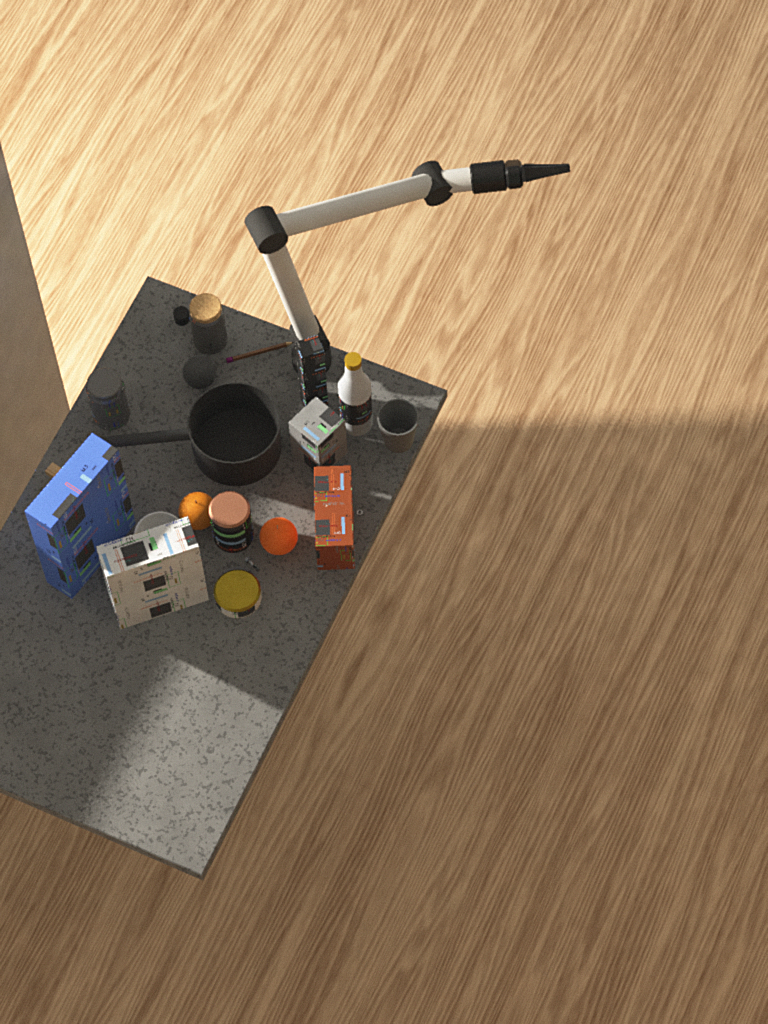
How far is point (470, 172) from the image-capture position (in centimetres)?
468.4

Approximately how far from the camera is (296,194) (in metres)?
6.105

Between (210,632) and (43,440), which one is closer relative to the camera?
(210,632)

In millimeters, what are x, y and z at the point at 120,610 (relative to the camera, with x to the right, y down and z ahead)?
(-466, 174, 4576)

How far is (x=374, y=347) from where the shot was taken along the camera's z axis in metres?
5.911

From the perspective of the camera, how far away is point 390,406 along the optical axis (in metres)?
4.753

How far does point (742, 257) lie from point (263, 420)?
1635mm

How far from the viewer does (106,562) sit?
4.460 m

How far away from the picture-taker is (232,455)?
4.794 metres

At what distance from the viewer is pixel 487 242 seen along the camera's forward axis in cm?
603.4

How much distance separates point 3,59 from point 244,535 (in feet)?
6.930

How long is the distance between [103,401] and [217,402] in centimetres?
21.6

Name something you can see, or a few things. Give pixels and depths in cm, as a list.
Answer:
- can (237, 593): 463.1 cm
- box (318, 435): 467.2 cm

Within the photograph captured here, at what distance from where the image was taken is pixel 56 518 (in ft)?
14.519

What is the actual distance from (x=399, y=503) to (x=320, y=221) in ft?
4.371

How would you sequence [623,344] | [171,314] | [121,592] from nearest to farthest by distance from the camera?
[121,592] < [171,314] < [623,344]

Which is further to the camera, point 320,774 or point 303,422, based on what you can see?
point 320,774

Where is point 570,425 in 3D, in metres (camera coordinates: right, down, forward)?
(0.418, -0.194, 5.809)
